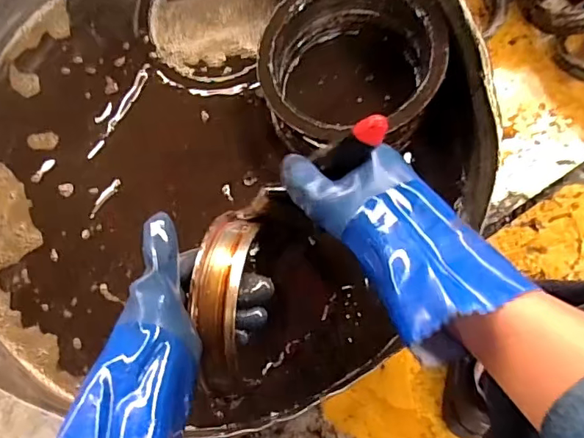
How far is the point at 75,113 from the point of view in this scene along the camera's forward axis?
557 millimetres

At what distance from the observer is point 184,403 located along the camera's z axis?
336 millimetres

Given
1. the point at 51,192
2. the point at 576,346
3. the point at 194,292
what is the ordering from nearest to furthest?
1. the point at 576,346
2. the point at 194,292
3. the point at 51,192

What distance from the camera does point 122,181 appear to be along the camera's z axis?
20.92 inches

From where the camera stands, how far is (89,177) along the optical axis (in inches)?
20.89

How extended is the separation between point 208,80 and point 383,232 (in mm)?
312

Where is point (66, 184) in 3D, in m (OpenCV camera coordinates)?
(-0.244, -0.037, 0.528)

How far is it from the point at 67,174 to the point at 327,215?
0.308 m

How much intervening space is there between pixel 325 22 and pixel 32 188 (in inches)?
14.09

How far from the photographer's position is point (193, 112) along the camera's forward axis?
55.8 cm

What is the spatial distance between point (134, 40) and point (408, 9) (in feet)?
0.963

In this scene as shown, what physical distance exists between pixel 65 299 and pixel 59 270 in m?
0.032

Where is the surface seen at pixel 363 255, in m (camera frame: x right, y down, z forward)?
(0.050, 0.028, 0.371)

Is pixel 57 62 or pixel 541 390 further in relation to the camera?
pixel 57 62

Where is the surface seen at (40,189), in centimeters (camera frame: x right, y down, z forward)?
(-27.3, -3.1, 52.8)

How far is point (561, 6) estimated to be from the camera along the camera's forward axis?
0.927m

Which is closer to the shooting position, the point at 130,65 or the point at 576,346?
the point at 576,346

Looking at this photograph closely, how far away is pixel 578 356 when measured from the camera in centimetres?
29.5

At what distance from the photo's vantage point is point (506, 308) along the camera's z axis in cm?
32.1

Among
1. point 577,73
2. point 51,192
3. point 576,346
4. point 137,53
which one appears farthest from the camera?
point 577,73

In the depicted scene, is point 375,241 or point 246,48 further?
point 246,48

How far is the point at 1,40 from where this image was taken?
571mm

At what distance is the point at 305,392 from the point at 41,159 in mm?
382
